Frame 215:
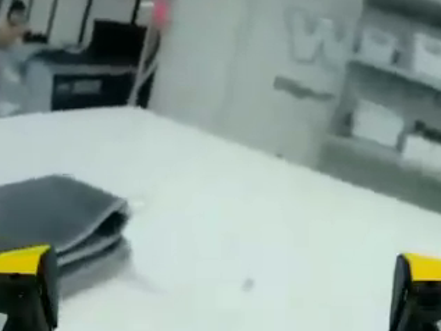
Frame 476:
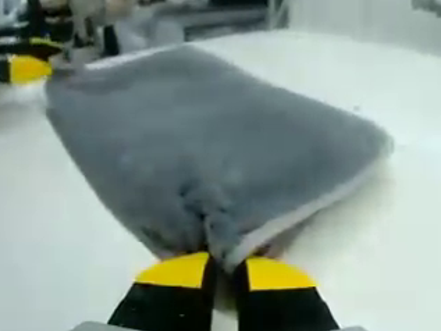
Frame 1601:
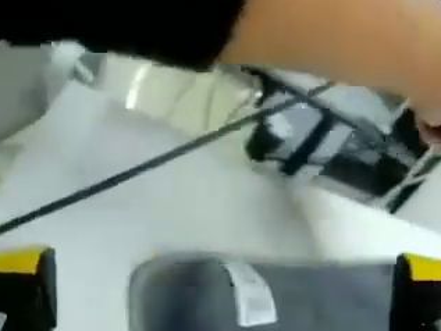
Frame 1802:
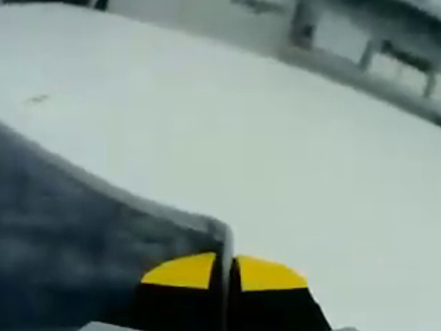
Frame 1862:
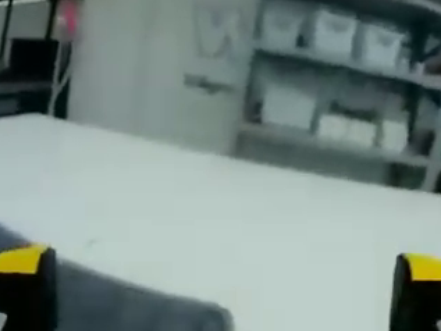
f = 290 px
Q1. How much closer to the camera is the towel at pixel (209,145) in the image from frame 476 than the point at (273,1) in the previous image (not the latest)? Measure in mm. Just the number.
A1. 1862

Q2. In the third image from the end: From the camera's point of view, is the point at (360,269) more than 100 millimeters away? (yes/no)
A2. Yes.

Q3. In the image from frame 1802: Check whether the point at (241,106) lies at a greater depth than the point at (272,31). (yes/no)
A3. No.

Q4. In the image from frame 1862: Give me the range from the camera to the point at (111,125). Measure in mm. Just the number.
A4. 2616

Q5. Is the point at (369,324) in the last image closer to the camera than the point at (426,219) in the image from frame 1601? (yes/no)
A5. Yes.

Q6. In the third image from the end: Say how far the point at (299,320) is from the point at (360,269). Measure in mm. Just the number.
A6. 135

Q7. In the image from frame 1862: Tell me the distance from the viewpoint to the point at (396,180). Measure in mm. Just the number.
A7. 2350

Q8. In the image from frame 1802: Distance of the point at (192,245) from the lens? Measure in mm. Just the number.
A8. 131

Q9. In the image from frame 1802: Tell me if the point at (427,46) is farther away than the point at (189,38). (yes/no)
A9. Yes.

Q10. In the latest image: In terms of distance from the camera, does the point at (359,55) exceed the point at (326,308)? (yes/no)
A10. Yes.

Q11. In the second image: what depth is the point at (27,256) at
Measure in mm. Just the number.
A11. 135

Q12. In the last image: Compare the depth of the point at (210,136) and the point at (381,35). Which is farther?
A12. point at (210,136)

